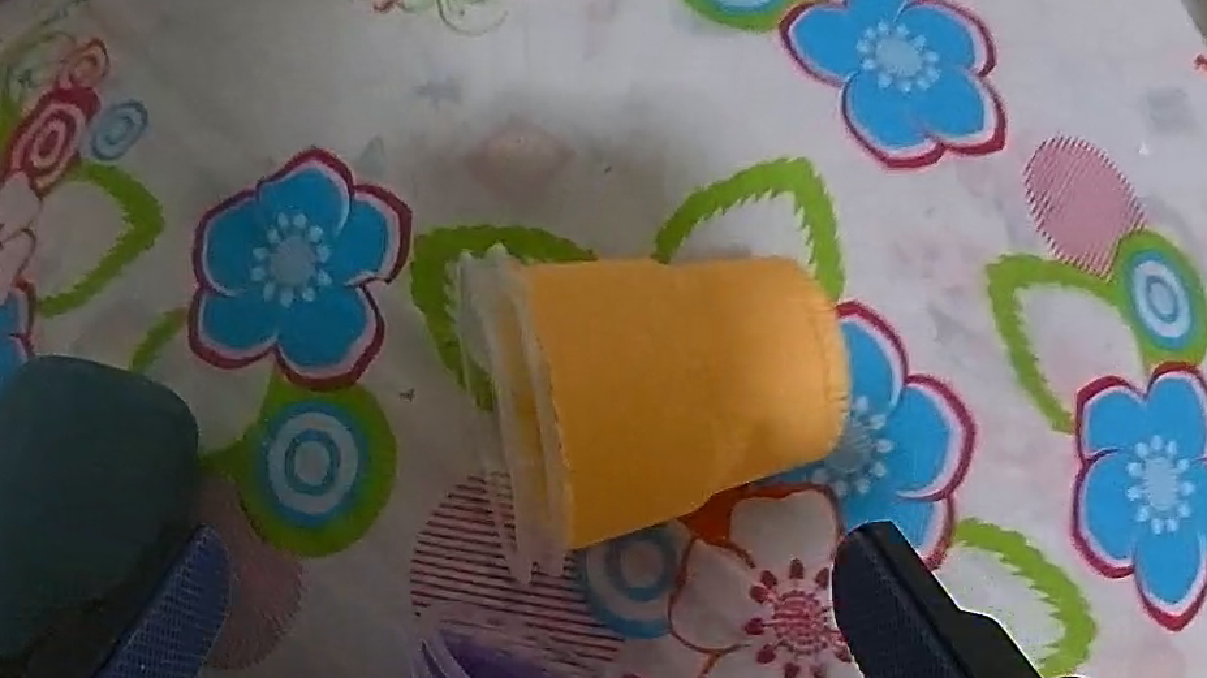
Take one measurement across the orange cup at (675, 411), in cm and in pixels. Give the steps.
True size ≈ 5.7 cm
Edges: (645, 259), (695, 511)
Apparent size = √((695 - 645)² + (511 - 259)²) = 257 px
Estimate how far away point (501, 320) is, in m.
0.16
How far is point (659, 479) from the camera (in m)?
0.16
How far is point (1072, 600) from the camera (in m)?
0.18
